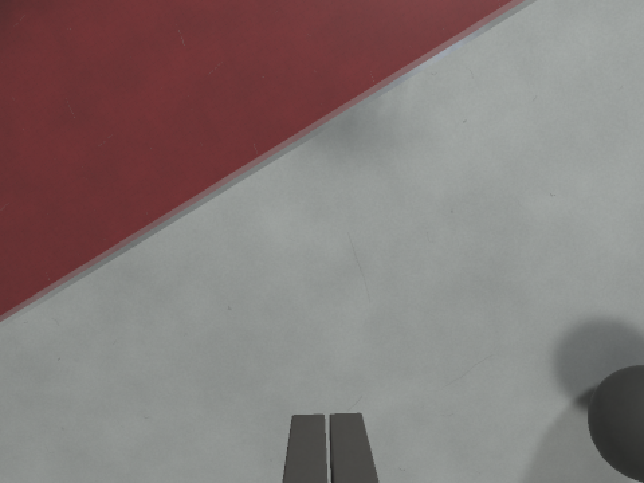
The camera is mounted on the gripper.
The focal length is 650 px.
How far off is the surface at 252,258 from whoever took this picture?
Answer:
around 258 mm
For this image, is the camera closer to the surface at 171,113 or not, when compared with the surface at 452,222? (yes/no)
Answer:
no
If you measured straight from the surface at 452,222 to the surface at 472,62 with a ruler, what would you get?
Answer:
around 60 mm
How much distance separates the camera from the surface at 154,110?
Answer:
around 902 mm
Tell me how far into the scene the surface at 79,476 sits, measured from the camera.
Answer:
around 292 mm
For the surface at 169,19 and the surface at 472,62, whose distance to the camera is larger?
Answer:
the surface at 169,19
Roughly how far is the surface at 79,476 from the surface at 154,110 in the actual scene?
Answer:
around 686 mm
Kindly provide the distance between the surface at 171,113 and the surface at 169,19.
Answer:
around 124 mm
